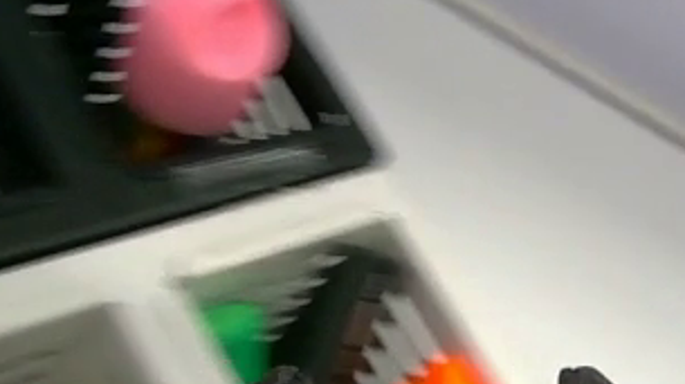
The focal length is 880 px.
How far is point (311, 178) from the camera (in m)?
0.272
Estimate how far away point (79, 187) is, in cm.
22.9
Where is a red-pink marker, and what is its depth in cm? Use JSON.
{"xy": [207, 37], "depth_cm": 24.9}
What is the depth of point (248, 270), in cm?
24.8
